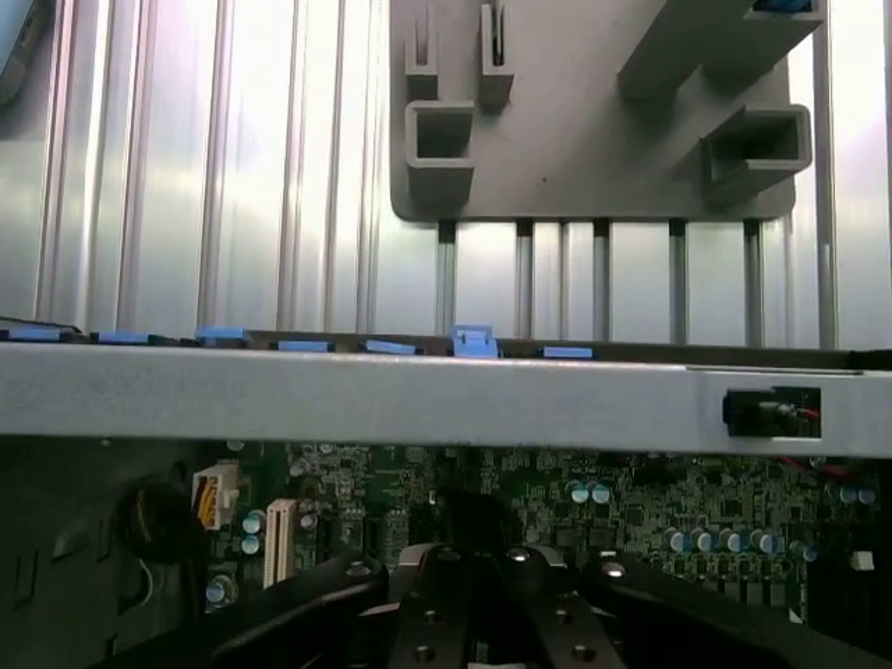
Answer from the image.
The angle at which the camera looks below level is 84°.
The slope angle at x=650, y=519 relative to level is 1°.
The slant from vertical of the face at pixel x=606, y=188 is 89°.
